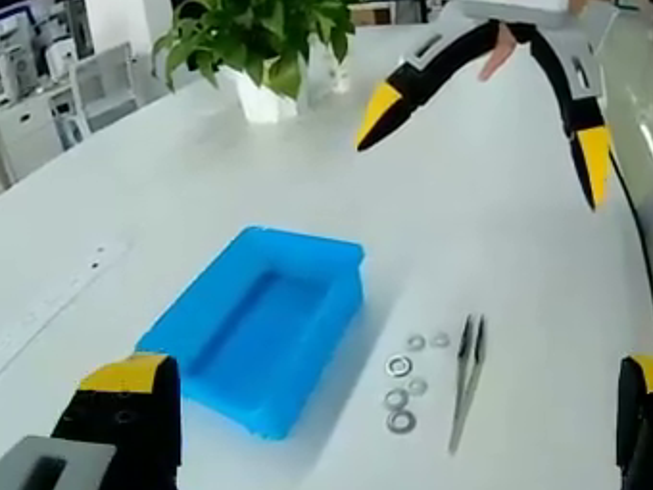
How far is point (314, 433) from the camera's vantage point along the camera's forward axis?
0.257 meters

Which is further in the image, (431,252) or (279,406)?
(431,252)

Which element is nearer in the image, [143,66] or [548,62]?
[548,62]

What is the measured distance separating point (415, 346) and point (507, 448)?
0.108 m

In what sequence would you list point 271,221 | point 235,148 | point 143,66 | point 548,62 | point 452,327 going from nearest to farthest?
point 548,62, point 452,327, point 271,221, point 235,148, point 143,66

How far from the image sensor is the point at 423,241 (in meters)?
0.398

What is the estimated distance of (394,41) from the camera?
1.292 metres

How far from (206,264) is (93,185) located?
41.9 cm

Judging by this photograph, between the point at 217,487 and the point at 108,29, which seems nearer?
the point at 217,487

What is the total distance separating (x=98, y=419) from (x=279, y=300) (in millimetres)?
289

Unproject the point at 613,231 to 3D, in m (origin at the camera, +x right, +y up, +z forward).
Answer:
(0.290, 0.004, 0.340)

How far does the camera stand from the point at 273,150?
0.644 metres

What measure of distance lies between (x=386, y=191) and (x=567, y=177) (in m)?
0.230

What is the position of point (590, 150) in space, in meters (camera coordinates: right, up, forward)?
(0.151, 0.050, 0.193)

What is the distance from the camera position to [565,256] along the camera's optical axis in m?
0.334

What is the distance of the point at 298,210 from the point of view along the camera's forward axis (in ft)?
1.598

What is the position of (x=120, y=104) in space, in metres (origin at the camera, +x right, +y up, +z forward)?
(-1.351, 0.816, 2.239)

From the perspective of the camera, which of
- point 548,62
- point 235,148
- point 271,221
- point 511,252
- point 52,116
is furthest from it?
point 52,116

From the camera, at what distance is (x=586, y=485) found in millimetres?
177

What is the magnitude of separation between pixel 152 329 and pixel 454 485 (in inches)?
9.13

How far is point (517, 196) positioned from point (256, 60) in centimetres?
45.5

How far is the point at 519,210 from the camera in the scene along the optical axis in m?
0.403

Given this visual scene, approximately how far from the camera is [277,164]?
23.64 inches
